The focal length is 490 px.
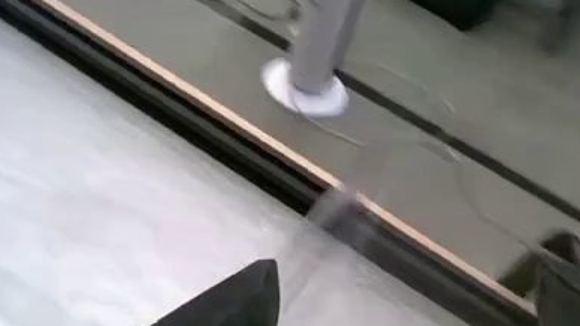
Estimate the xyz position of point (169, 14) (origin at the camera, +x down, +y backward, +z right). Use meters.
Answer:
(-0.575, -2.049, -0.456)

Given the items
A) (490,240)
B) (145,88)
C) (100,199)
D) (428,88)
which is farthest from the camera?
(428,88)

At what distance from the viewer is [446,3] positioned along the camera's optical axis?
266.1 centimetres

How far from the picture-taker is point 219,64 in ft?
6.232

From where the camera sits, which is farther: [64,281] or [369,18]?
[369,18]

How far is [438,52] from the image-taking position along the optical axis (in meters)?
2.309

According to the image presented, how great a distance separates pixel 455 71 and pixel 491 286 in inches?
82.67

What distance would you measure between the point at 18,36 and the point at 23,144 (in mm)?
102

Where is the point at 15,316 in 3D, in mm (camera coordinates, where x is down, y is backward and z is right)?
(72, -243, -126)

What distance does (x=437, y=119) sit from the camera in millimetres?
1921

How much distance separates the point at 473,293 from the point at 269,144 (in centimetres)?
16.3

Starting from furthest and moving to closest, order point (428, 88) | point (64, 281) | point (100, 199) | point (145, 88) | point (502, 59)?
point (502, 59), point (428, 88), point (145, 88), point (100, 199), point (64, 281)

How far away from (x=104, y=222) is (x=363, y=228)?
0.149m

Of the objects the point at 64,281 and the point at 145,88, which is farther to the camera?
the point at 145,88

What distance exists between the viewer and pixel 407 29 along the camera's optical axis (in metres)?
2.403

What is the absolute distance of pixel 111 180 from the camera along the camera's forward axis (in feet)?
1.008

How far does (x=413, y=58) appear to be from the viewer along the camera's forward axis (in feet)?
7.303

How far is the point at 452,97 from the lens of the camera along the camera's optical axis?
6.765 ft

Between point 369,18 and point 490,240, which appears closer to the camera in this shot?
point 490,240

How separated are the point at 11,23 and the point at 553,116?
224.0 cm

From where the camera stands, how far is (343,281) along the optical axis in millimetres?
290

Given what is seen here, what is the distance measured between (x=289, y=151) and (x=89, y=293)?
0.479 ft

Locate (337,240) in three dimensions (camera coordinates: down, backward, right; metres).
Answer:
(0.050, -0.310, 0.031)
